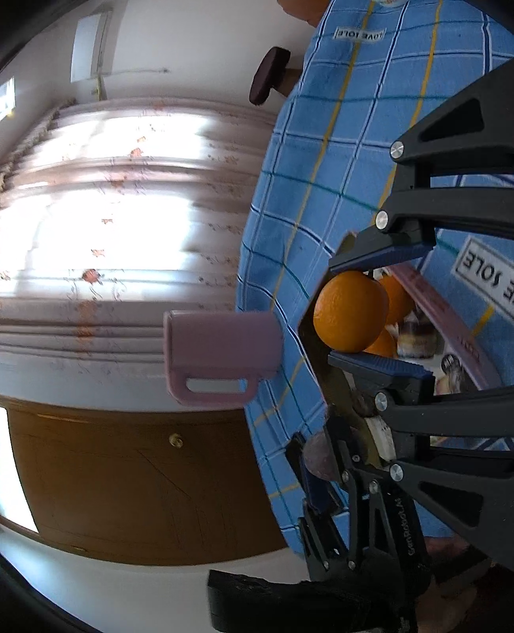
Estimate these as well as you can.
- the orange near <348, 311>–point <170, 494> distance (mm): 1098
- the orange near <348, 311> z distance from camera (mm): 101
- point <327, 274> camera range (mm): 251
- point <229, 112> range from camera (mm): 1640
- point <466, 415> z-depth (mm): 39
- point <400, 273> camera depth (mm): 169
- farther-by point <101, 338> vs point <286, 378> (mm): 391
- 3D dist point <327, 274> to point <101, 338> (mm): 962
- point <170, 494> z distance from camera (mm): 741
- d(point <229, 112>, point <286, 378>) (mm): 2361
